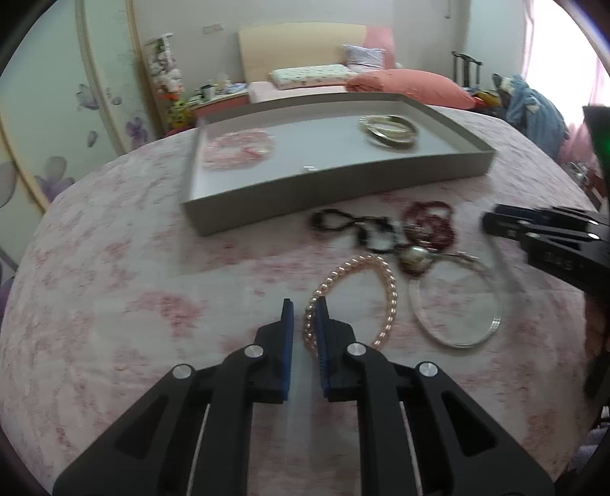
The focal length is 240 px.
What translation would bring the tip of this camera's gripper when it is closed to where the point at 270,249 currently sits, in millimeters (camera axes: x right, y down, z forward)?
(-22, -34, 26)

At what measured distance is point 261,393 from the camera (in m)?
0.064

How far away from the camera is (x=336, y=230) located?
16.2 cm

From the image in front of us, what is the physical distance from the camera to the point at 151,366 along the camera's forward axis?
10.6 centimetres

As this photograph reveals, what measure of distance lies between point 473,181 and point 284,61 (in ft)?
6.841

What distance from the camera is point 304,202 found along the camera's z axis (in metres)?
0.172

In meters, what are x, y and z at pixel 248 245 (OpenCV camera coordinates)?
(-0.038, -0.002, 0.160)

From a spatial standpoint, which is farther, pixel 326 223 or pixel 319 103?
pixel 319 103

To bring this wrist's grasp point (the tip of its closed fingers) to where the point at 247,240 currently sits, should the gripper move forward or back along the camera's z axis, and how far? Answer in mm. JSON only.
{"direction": "forward", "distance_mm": 32}

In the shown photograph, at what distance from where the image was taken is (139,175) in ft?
0.811

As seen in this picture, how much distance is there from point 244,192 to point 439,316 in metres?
0.145

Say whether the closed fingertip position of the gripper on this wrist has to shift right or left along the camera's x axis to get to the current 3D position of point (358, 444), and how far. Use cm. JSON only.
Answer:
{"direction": "right", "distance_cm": 2.6}

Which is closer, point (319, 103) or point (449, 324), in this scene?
point (449, 324)

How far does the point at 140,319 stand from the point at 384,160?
0.208 m

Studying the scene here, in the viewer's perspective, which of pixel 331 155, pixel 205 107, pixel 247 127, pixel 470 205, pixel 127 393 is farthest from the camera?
pixel 205 107

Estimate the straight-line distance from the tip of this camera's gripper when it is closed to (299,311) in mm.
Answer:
3

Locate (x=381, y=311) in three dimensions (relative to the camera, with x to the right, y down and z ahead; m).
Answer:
(0.044, 0.035, 0.125)

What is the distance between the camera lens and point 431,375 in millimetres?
62

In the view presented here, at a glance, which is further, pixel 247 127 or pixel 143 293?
pixel 247 127

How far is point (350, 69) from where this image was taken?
1.550 metres

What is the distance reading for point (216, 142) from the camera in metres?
0.251

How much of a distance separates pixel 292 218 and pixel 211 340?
0.103 m

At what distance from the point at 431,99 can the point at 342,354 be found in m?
1.386

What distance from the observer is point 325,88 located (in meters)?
1.398

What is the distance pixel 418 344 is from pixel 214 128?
329 mm

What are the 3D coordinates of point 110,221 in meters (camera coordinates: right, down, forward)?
(-0.215, -0.031, 0.194)

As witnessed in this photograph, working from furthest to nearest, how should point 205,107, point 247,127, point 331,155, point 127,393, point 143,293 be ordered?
point 205,107
point 247,127
point 331,155
point 143,293
point 127,393
